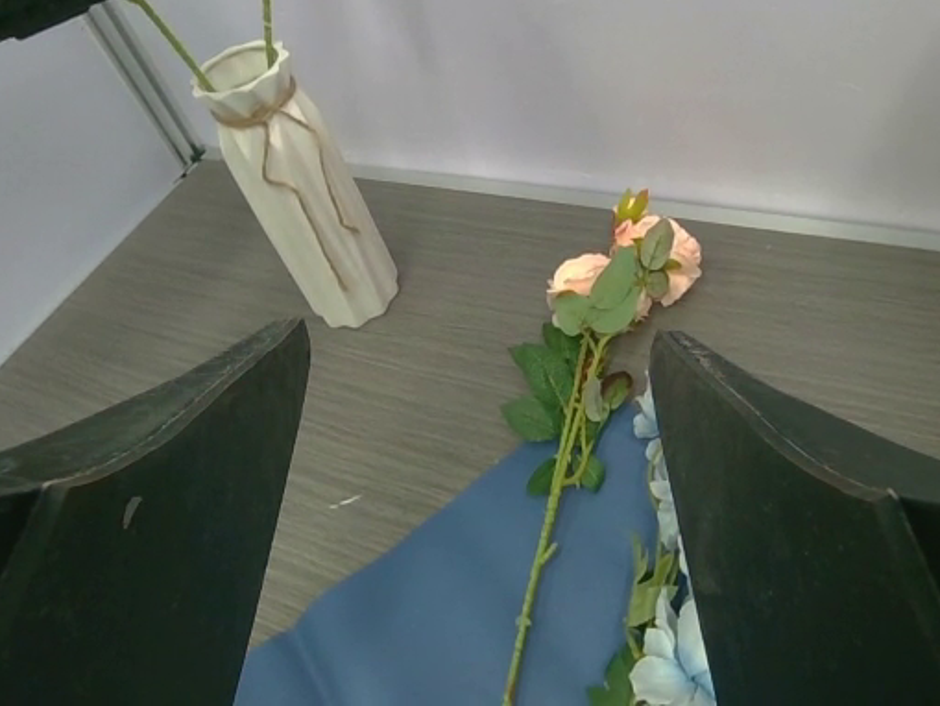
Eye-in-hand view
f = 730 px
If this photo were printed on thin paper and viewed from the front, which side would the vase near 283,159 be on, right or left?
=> left
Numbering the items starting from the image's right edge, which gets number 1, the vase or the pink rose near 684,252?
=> the pink rose
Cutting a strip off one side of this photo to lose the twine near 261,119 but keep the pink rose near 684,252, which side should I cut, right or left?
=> left
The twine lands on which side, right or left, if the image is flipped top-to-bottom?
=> left
